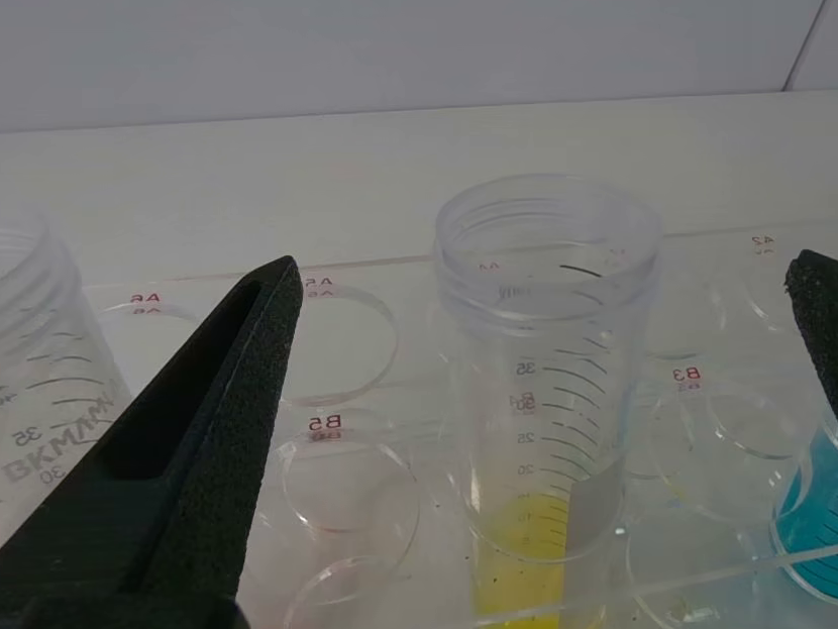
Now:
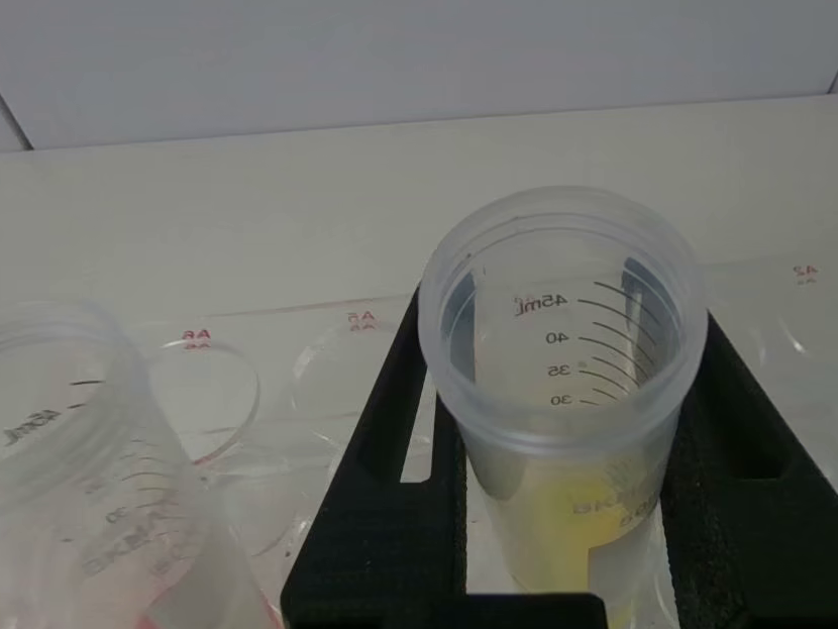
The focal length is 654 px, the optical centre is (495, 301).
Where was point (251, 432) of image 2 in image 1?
hidden
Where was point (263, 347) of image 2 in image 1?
hidden
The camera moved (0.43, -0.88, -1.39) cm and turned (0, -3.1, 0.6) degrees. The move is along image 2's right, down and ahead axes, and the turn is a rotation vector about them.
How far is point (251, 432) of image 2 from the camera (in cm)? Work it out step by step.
In image 1: hidden, so can't triangulate
Depth ≈ 24.3 cm
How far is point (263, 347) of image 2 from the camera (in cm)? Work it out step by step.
In image 1: hidden, so can't triangulate
Depth ≈ 26.8 cm
